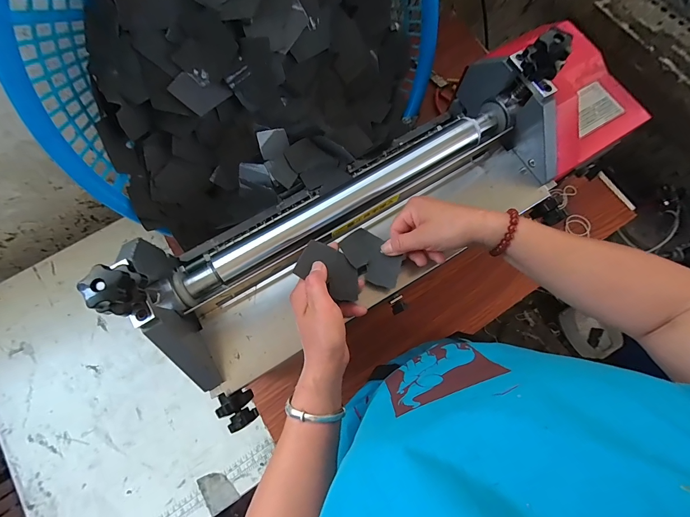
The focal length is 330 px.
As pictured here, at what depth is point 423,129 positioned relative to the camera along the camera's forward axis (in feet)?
1.76

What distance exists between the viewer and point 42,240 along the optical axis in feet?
2.23

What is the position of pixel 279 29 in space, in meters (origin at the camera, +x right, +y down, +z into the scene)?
(-0.089, -0.314, 0.452)

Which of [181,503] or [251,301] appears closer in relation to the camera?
[251,301]

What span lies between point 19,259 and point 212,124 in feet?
1.78

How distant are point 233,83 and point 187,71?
0.193ft

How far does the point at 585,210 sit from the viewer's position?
731mm

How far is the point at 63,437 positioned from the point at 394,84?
2.664 feet

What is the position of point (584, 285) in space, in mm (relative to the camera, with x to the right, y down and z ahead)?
(239, 27, 330)

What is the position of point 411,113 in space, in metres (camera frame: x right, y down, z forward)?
(0.118, -0.257, 0.587)

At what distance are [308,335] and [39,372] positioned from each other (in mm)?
560

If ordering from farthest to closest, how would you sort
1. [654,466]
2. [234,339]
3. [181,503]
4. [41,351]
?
[41,351] → [181,503] → [234,339] → [654,466]

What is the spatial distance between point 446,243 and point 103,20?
1.615 ft

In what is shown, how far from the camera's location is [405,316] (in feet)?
2.10

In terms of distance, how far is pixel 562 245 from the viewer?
1.045 feet

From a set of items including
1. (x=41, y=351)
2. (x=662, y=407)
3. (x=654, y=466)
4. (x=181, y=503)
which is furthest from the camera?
(x=41, y=351)

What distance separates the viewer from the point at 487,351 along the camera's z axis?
1.034 ft

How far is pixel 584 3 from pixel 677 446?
919mm

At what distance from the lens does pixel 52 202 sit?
2.046ft

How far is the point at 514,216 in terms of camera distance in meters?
0.34

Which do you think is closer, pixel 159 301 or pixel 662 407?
pixel 662 407

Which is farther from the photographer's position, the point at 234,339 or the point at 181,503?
the point at 181,503

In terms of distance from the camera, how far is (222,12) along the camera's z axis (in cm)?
40.9
